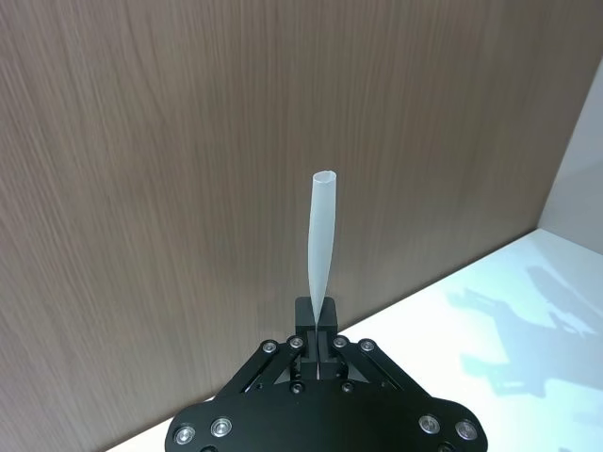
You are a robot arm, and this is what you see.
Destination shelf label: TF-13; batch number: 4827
[request] Estimate the distance between the camera and the wooden wall at x=187, y=140.
[reply] 27 centimeters.
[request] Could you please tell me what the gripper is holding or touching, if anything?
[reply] A white, translucent tube-like object
[request] delta depth point x=60, y=349 vs point x=56, y=150?
[reply] 6 centimeters.
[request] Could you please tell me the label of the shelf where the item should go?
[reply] TF-13
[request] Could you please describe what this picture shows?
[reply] A black gripper holds a thin, white, translucent tube-like object upright in front of a wood-grain panel, with a white surface below and shadows on the right.
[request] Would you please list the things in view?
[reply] A black gripper, a white tube-like object, a wood-grain panel, a white surface and a pale side wall are in view.
